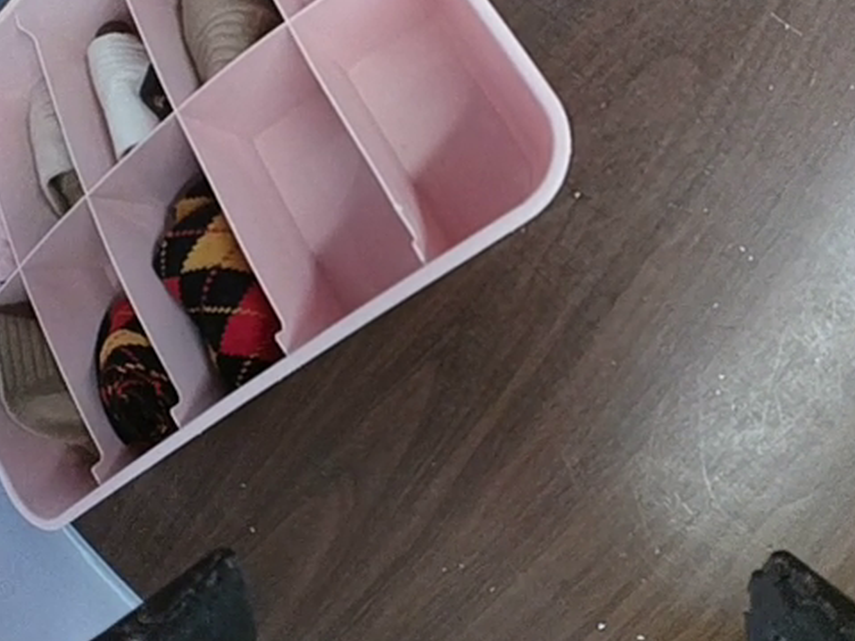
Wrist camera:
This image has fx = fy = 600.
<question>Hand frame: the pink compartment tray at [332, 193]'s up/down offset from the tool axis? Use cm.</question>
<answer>Up: 1.3 centimeters</answer>
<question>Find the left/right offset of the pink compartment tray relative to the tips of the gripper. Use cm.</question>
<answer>Left: 7.9 centimeters</answer>
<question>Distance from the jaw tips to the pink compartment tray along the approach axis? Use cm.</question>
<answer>About 20.3 centimeters</answer>
